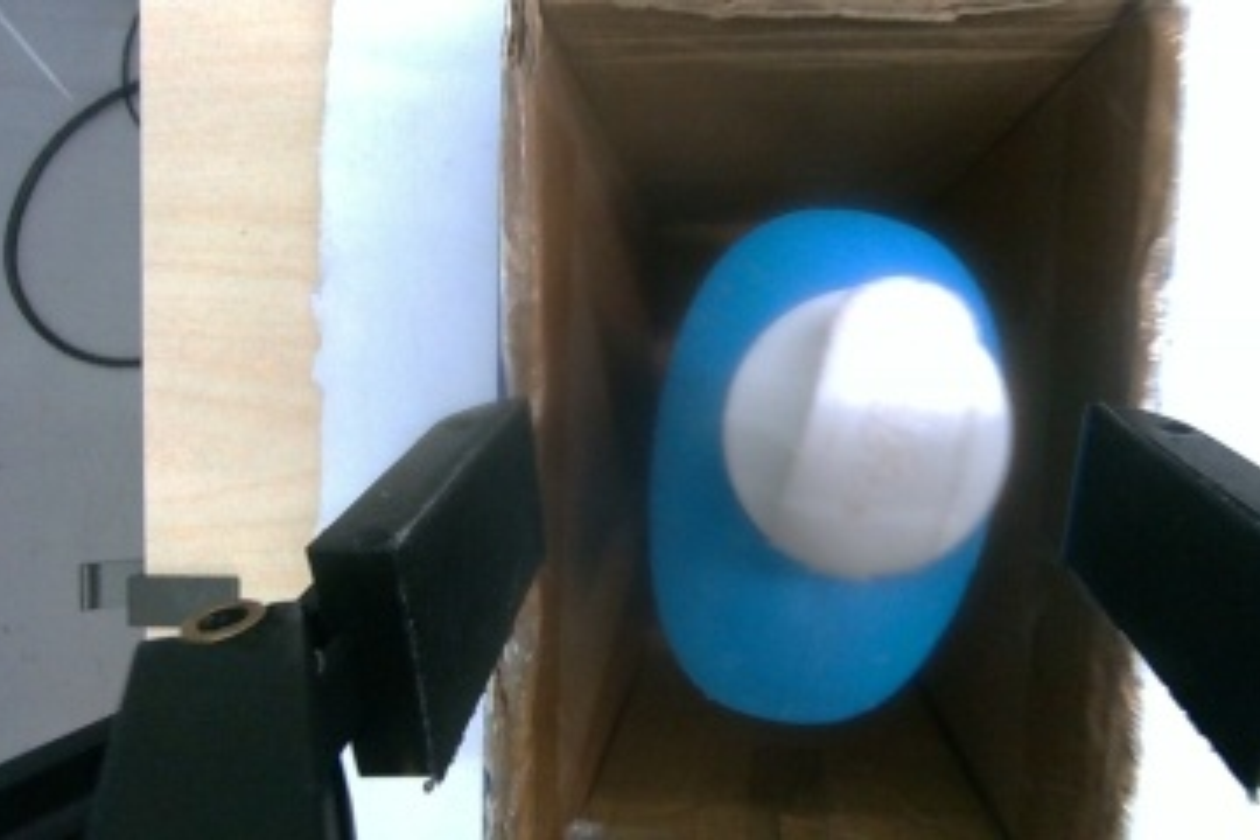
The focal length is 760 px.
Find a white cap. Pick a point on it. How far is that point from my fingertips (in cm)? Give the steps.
Where the fingertips would meet: at (793, 470), depth ≈ 11.4 cm
White cap: at (869, 407), depth ≈ 8.2 cm
Forward = object depth - fingertip depth = 8.2 - 11.4 = -3.2 cm
Right of the fingertips ≈ 0.6 cm
Down from the fingertips ≈ -0.9 cm
Straight-line distance = √(forward² + right² + down²) = √((-3.2)² + 0.6² + (-0.9)²) = 3.4 cm
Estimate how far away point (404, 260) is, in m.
0.284
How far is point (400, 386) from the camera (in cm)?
28.6
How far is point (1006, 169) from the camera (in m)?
0.161
